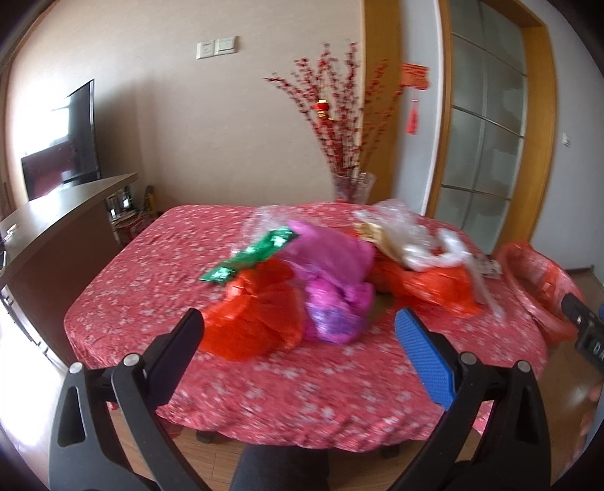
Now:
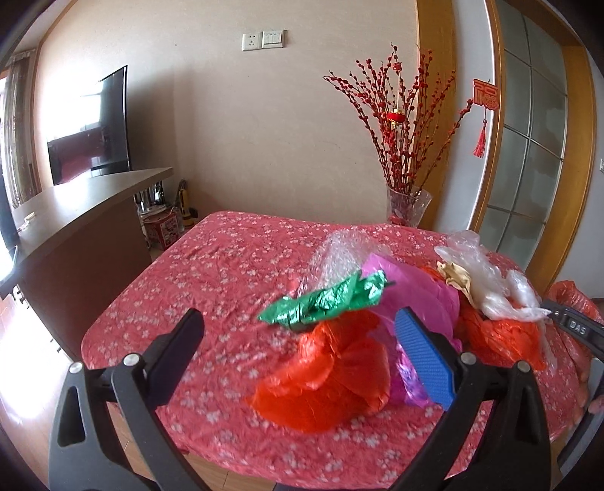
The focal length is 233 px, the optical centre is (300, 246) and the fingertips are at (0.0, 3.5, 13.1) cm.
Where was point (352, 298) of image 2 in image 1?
[263, 250]
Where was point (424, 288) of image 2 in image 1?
[334, 242]
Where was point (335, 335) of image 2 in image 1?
[250, 279]
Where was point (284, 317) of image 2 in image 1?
[218, 275]
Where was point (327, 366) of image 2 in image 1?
[242, 302]
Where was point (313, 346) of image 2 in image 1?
[232, 289]
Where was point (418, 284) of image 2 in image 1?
[329, 240]
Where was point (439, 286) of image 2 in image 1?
[350, 240]
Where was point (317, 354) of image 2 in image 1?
[235, 295]
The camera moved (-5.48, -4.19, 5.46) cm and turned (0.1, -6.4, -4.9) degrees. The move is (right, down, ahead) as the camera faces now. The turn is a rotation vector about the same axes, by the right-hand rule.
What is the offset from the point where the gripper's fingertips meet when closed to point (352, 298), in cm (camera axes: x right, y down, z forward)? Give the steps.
In image 1: (263, 250)
Lens distortion: small
Without the rotation = (263, 250) rotated by (-0.1, 6.4, 4.9) degrees = (289, 248)
Parallax in x = 289 - 352 = -63 px
Pixels from centre = 289 - 300 = -11 px
Depth = (focal length × move right - pixels from centre × move ahead) / parallax = (233 × (-5.48) - (-11) × 5.46) / (-63) = (-1276.84 - (-60.06)) / (-63) = -1216.78 / (-63) = 19.3 cm
Right of the camera ≈ 4.5 cm
Down from the camera ≈ 4.5 cm
From the fingertips = (right, down, depth) - fingertips = (4.5, 4.5, 19.3) - (0.0, 3.5, 13.1) = (4.5, 1.0, 6.2) cm
If I closed now, would that point be between the fingertips? no
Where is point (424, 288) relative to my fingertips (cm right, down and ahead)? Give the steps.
In image 1: (334, 242)
Lens distortion: too large to triangulate
Depth ≈ 20.5 cm
Right of the camera ≈ 12.3 cm
Down from the camera ≈ 4.1 cm
From the fingertips = (right, down, depth) - fingertips = (12.3, 4.1, 20.5) - (0.0, 3.5, 13.1) = (12.3, 0.6, 7.4) cm
If I closed now, would that point be between the fingertips? no
